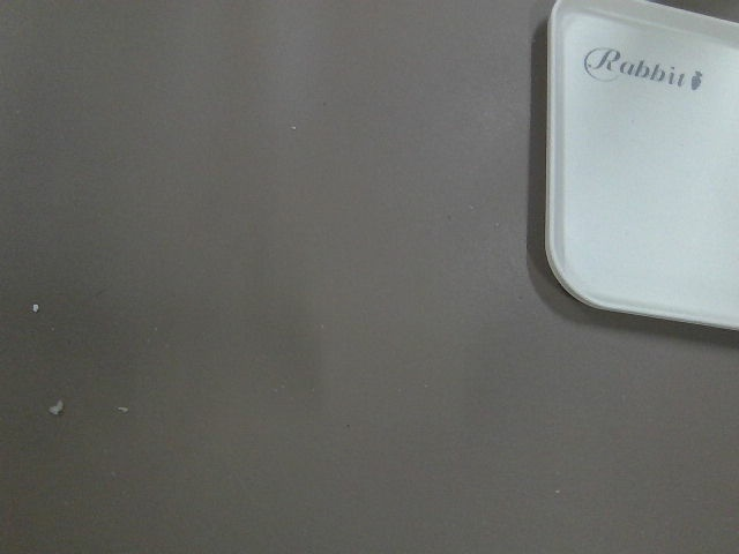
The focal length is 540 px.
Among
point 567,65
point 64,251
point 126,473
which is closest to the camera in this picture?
point 126,473

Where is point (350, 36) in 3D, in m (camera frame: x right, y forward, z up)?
(-0.012, 0.326, 0.148)

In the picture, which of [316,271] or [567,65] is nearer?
[316,271]

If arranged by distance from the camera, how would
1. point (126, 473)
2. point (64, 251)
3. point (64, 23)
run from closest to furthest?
point (126, 473) → point (64, 251) → point (64, 23)

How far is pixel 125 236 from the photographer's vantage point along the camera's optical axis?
267mm

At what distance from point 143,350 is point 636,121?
12.60 inches

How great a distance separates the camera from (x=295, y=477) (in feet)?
0.812

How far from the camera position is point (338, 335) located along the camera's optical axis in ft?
0.887

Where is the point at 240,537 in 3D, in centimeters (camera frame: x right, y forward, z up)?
(-5.7, 23.6, -11.3)

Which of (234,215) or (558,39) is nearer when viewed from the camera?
(234,215)

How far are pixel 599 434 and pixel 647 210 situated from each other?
13.8 cm

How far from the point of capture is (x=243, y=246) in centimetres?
27.5

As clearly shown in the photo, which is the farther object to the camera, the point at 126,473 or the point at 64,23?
the point at 64,23

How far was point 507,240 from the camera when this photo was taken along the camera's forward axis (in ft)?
0.993

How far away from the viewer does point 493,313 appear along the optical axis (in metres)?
0.288

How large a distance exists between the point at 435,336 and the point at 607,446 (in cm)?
10.5

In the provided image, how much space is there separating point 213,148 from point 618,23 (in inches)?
11.21

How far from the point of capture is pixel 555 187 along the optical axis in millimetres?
315

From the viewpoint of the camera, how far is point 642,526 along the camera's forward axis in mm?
269

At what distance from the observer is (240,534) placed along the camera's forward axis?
0.237 metres

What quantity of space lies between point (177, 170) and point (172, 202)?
19 mm

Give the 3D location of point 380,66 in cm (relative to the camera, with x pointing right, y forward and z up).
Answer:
(0.6, 32.3, 12.9)

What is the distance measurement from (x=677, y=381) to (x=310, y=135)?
245mm
